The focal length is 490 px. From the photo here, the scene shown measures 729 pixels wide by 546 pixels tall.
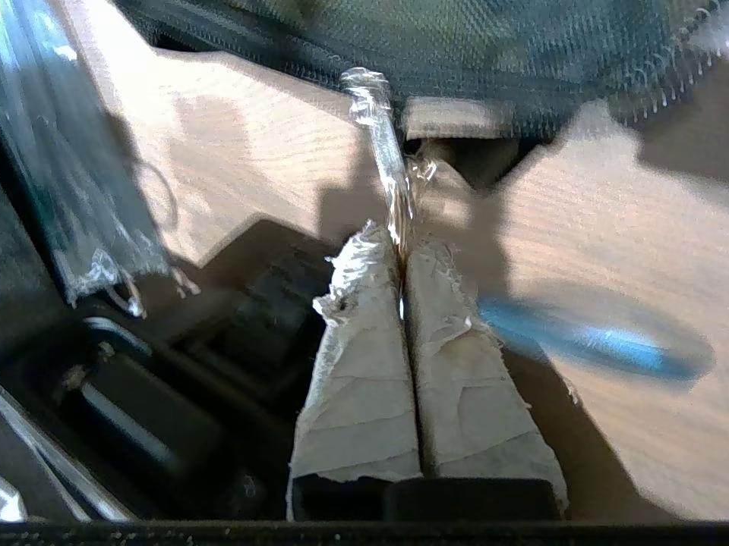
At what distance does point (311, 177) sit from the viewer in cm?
40.4

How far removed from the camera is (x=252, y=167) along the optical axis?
1.450 ft

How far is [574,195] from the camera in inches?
11.23

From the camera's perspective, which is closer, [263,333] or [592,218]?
[592,218]

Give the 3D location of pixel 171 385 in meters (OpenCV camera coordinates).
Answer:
(-0.120, 0.070, 0.300)

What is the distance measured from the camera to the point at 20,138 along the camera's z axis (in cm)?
52.7

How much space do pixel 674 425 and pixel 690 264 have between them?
13.4 centimetres

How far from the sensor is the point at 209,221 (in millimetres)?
540

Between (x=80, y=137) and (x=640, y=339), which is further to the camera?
(x=80, y=137)

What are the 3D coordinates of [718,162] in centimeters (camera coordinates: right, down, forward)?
(17.0, -5.3, 23.5)

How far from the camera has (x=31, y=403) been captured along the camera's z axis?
0.918 ft

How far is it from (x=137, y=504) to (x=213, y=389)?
0.249ft

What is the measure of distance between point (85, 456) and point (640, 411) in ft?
1.16

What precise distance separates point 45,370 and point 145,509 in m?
0.14

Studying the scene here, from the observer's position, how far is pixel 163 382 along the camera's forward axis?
287mm

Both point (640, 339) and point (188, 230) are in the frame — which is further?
point (188, 230)

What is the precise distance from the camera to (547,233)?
30.9cm
